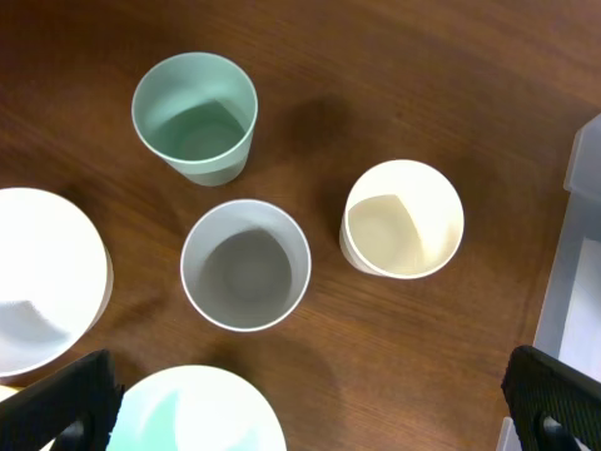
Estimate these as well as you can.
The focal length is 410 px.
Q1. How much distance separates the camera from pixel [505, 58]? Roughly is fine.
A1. ~38 centimeters

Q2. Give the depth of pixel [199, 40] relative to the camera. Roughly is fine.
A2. ~36 centimeters

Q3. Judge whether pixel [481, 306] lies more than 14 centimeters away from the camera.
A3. yes

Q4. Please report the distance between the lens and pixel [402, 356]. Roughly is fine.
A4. ~32 centimeters

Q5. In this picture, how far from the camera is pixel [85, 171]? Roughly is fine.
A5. ~33 centimeters

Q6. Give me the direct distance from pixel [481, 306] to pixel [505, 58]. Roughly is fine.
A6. ~24 centimeters

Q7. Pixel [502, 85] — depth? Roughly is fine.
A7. ~38 centimeters

